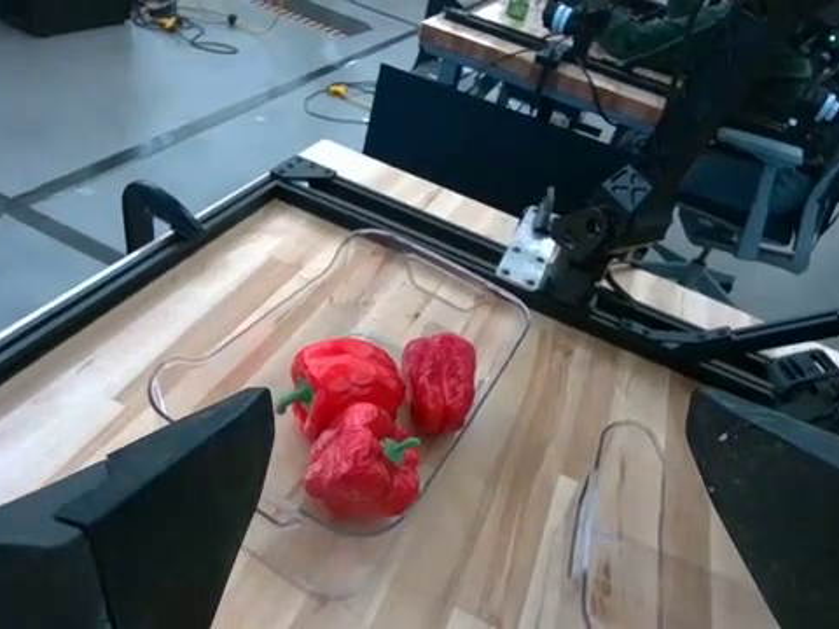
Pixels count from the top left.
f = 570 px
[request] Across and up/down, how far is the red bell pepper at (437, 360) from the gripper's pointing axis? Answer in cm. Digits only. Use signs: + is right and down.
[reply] [-0.9, 13.1]
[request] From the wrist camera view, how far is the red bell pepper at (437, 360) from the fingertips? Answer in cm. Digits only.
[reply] 34.5
